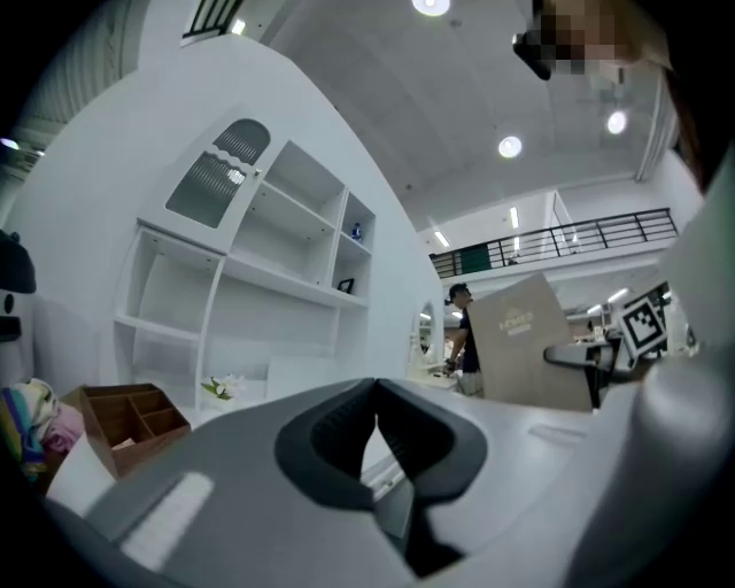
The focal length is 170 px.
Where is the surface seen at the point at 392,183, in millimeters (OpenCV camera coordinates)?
(642, -3287, 4648)

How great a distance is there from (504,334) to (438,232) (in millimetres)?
5830

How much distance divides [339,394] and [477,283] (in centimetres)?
508.4

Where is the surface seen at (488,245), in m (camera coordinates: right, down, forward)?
(3.331, -1.354, 4.255)

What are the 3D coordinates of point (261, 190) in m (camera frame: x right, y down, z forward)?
(-0.439, -0.414, 0.568)

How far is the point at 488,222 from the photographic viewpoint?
4491 mm

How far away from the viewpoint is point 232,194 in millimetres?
448

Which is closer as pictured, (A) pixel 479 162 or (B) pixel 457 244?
(A) pixel 479 162

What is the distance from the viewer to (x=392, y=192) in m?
1.997

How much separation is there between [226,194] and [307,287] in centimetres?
46.2

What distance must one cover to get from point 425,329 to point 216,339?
2.047m

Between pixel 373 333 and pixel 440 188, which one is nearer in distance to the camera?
pixel 373 333

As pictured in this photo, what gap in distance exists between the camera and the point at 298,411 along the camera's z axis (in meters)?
0.064

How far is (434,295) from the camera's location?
242.6 centimetres

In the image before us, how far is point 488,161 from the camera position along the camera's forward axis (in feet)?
10.892

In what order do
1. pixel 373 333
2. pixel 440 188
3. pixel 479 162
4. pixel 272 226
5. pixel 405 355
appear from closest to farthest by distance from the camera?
pixel 272 226, pixel 373 333, pixel 405 355, pixel 479 162, pixel 440 188

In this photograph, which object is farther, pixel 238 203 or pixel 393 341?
pixel 393 341

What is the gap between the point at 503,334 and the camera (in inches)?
10.29

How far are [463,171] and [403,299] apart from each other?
4.985 m

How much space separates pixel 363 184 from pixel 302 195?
831mm

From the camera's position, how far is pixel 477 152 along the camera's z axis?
3248 millimetres

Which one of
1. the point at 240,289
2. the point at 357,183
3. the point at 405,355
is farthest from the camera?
the point at 405,355

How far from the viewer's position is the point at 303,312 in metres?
0.913
